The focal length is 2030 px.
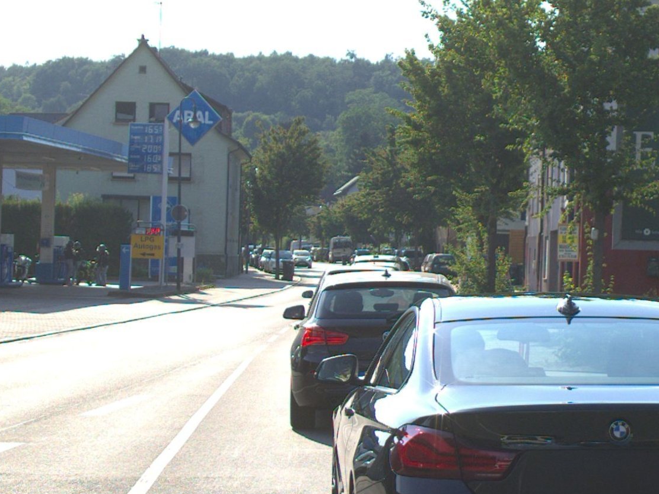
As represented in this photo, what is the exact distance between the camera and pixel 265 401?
71.8ft

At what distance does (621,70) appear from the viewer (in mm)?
27959

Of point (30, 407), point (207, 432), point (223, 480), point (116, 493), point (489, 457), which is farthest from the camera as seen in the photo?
point (30, 407)

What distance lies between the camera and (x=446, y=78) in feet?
157

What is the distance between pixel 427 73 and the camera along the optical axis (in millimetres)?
48001

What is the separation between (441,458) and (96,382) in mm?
18675

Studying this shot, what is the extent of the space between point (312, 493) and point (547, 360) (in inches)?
168

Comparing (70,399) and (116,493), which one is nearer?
(116,493)

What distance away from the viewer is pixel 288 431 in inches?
719

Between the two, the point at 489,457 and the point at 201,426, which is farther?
the point at 201,426

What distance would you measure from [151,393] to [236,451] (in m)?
6.75

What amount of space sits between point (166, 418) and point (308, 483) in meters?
5.70

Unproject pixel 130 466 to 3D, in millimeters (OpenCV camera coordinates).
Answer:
(-1494, 1640, 15272)

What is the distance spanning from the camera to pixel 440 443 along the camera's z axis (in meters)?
6.96

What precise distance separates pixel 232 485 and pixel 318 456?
2.08m

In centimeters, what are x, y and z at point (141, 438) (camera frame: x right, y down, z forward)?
(-161, 163, 1739)

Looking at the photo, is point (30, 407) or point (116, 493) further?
point (30, 407)

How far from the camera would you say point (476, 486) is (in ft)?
22.8

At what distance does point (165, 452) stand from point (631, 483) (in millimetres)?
9576

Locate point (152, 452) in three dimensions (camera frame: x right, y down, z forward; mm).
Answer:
(-1422, 1641, 16308)

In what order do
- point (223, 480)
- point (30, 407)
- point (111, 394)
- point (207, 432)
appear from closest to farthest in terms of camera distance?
point (223, 480), point (207, 432), point (30, 407), point (111, 394)

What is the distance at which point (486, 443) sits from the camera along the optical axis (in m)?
6.86

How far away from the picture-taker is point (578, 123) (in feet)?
96.0
